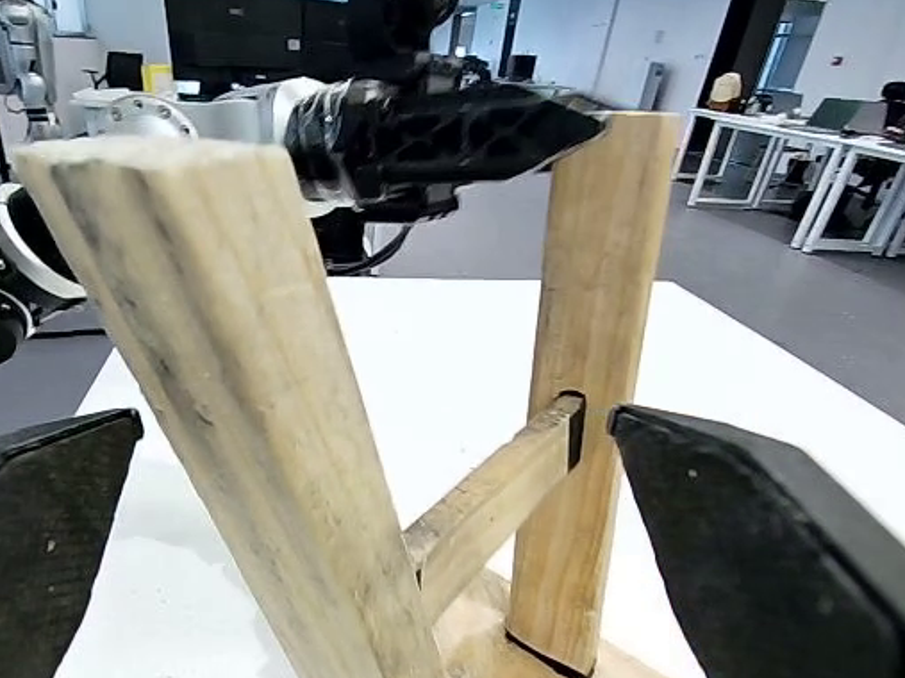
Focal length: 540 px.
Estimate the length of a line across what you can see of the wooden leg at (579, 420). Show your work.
True size ≈ 23.9 cm
Edges: (548, 658), (620, 115)
Size in pixels = √((620 - 548)² + (658 - 115)²) = 548 px
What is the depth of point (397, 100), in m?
0.206
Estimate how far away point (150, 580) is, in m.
0.308
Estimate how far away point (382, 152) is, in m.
0.215
